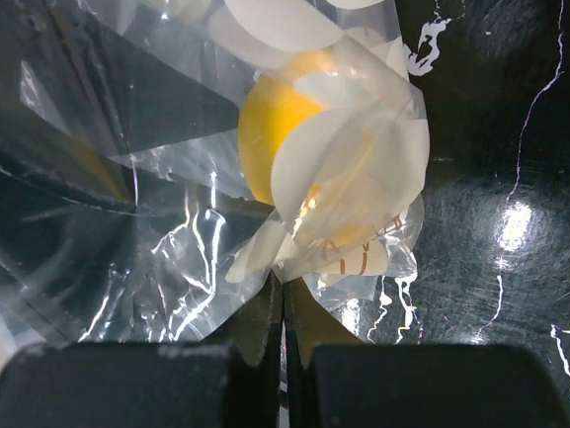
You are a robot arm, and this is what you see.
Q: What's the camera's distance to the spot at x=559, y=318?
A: 169 millimeters
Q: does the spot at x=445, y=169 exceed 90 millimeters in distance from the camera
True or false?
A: true
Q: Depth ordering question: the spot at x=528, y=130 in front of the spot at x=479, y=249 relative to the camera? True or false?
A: true
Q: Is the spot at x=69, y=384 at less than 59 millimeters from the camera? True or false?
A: true
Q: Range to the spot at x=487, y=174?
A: 164 millimeters
